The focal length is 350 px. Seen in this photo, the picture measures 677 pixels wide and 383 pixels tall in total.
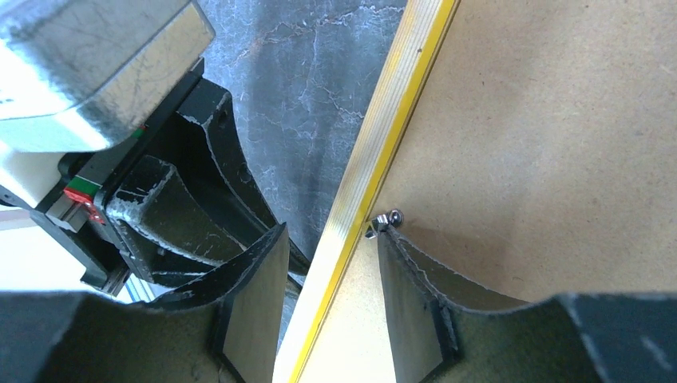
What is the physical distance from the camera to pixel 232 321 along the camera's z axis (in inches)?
2.55

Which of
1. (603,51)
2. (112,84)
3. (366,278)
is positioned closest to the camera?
(112,84)

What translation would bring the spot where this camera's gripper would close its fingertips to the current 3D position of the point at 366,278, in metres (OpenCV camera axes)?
(0.016, 0.024, 0.016)

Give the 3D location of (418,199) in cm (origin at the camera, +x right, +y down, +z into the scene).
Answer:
(3.3, 0.3, 14.0)

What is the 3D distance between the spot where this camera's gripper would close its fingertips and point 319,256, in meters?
0.031

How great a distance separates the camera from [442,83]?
0.417 feet

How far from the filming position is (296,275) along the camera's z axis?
0.207 m

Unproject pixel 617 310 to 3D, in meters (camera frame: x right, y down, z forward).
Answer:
(0.027, 0.011, 0.033)

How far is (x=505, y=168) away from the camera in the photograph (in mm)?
115

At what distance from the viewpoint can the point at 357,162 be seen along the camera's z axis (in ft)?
0.498

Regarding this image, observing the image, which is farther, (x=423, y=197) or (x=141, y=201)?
(x=423, y=197)

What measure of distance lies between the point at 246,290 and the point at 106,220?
0.199ft

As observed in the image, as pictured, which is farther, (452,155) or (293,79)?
(293,79)

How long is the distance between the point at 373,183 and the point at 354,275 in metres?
0.050

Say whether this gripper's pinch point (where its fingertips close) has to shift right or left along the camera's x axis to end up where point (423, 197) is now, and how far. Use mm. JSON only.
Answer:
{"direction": "right", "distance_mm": 36}

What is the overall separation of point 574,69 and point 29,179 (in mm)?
155

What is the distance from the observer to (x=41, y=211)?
9.7 cm

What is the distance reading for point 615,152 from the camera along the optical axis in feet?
0.312

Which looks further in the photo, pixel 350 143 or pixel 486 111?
pixel 350 143

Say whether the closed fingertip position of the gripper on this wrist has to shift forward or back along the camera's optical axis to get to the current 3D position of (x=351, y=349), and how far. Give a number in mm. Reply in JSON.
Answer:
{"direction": "forward", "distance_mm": 27}

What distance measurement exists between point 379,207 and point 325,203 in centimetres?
4.9

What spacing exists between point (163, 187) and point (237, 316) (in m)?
0.058

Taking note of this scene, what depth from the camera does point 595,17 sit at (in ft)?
0.314

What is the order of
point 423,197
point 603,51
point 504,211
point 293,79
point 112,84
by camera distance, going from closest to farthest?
1. point 112,84
2. point 603,51
3. point 504,211
4. point 423,197
5. point 293,79

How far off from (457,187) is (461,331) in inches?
3.39

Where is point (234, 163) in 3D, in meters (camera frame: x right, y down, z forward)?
(-0.045, -0.013, 0.151)

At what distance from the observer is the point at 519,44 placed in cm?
10.8
